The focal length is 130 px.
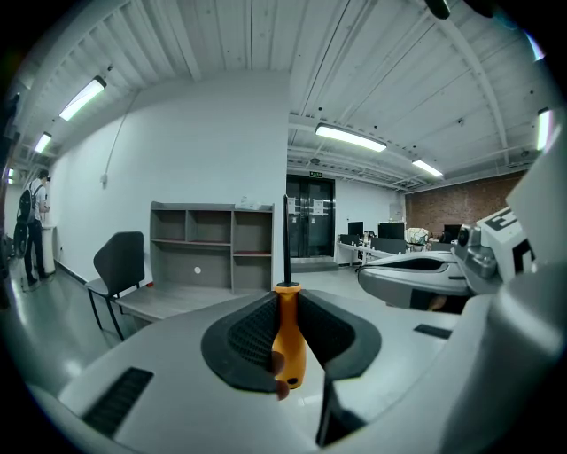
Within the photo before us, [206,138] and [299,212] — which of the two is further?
[299,212]

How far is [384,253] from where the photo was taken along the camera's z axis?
6.540 ft

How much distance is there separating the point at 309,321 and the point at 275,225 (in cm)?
86.8

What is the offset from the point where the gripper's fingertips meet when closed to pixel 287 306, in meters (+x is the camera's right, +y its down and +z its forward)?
(-0.006, 0.012, -0.010)

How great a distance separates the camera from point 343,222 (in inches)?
145.97

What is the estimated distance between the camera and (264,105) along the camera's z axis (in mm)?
935

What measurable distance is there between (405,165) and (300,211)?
3.037m

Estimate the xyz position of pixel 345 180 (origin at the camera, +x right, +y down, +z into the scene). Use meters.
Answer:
(1.812, -1.362, 3.725)

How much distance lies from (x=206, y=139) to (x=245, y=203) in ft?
2.161

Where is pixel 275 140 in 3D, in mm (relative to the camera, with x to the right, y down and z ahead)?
(-82, -670, 950)

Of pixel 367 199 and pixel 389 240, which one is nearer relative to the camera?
pixel 389 240

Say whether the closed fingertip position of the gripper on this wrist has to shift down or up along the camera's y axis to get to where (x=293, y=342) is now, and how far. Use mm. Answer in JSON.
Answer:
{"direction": "down", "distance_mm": 49}

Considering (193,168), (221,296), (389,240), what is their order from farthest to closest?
(389,240)
(193,168)
(221,296)

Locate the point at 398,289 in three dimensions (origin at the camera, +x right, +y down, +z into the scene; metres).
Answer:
(0.095, 0.054, 0.087)

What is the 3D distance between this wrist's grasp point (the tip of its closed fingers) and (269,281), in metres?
0.905

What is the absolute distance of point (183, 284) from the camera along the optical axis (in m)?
0.819

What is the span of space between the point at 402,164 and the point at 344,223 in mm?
2228

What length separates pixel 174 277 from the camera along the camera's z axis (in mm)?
824

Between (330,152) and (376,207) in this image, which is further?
(376,207)

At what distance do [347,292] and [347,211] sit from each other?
235.5 cm

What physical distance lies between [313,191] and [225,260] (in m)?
3.333

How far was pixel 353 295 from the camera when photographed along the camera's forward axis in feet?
6.618

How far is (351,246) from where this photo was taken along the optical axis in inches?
118.09

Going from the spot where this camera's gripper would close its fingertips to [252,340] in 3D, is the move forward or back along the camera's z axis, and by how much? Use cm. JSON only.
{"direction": "back", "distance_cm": 4.4}

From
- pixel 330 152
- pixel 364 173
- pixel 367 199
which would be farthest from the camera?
pixel 367 199

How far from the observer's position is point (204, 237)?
0.872m

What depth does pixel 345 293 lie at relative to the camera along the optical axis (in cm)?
210.2
